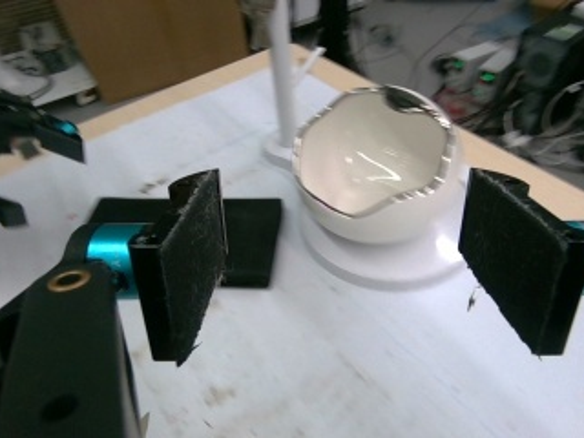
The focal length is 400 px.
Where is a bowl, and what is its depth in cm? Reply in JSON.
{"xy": [375, 159], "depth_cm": 36.9}
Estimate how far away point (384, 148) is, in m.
0.37
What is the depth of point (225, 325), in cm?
31.3
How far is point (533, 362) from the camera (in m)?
0.28
